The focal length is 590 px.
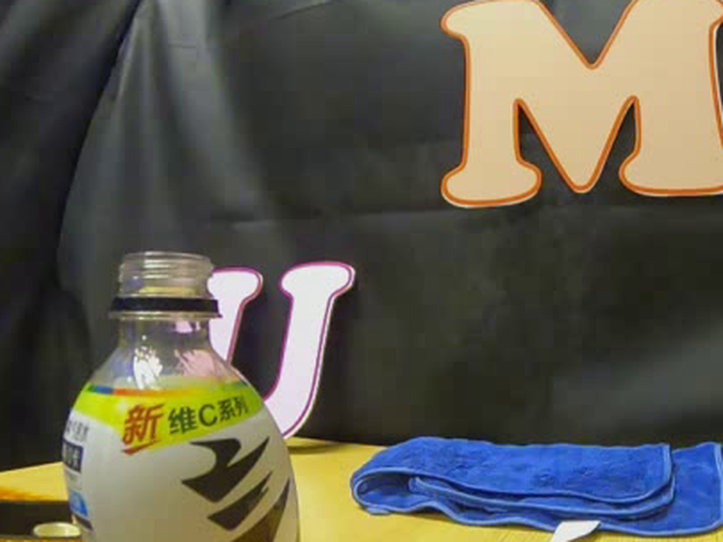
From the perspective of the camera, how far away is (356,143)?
80.3cm

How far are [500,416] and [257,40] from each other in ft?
2.640

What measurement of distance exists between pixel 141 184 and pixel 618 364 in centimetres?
89.1

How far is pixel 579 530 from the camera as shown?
0.374 meters

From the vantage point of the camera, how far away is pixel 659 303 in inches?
22.97

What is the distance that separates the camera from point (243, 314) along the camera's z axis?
891mm

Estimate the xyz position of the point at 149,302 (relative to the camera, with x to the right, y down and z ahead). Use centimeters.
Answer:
(-5.9, 0.8, 14.7)

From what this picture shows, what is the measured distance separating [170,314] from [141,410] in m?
0.031

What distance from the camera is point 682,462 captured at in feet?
1.544

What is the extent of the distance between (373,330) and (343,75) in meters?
0.426

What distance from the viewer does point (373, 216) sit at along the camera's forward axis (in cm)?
77.9

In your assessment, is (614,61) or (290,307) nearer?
(614,61)

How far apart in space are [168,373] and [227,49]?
990 mm

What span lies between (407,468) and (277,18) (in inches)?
32.92

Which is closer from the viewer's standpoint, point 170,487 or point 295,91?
point 170,487

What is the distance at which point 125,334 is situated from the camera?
14.5 centimetres

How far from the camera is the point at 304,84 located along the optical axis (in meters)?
0.864

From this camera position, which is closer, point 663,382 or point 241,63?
point 663,382

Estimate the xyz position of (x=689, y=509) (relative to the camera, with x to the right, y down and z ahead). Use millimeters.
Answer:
(254, 227, 371)

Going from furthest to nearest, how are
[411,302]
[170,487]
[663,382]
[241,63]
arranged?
[241,63] → [411,302] → [663,382] → [170,487]

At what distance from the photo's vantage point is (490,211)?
701 mm

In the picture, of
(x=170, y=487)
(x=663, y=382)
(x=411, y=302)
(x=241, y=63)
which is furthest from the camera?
(x=241, y=63)

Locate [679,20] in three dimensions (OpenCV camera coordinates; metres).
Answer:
(0.360, -0.379, 0.581)
